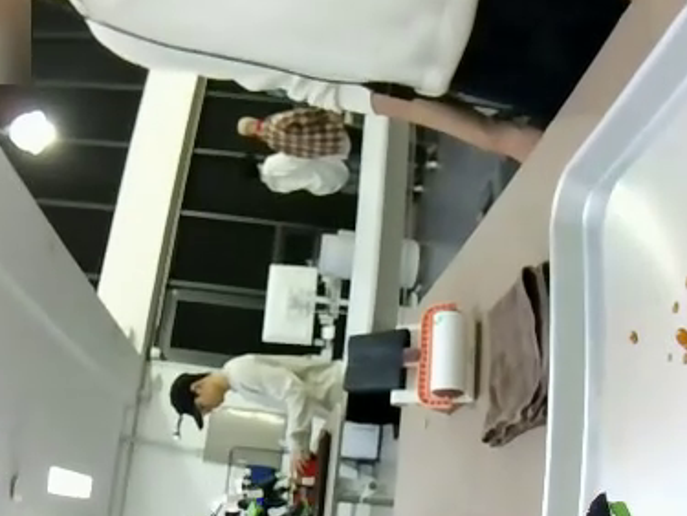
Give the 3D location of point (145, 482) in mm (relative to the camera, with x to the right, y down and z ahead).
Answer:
(-1757, 1997, 5557)

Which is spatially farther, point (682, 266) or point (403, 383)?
point (403, 383)

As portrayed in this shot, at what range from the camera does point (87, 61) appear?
695.2cm

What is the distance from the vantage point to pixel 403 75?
76.6 cm

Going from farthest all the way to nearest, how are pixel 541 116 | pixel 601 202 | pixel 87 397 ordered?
pixel 87 397 > pixel 541 116 > pixel 601 202

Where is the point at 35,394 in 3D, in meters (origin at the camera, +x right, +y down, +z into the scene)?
(-1.841, 0.796, 3.653)

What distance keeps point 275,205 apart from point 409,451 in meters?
5.817

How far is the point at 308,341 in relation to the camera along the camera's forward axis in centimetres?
524.9

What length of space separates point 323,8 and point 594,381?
1.515 ft

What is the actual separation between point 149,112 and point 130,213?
1.216m

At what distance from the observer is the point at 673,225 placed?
412 millimetres

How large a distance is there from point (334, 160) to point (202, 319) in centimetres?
201.3

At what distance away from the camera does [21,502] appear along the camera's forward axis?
342.1cm

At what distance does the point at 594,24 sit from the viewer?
0.675 meters

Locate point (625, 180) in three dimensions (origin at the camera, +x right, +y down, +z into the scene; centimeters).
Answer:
(22.0, -6.4, 49.0)

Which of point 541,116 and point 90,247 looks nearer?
point 541,116

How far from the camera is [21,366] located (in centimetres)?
346.2

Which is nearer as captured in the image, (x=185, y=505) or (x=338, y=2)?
(x=338, y=2)

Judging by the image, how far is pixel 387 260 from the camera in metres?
2.137

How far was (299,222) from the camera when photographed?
678.8 cm

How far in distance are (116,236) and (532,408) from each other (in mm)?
6174

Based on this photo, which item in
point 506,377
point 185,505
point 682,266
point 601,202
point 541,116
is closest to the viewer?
point 682,266

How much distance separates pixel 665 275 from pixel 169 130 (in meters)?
6.830
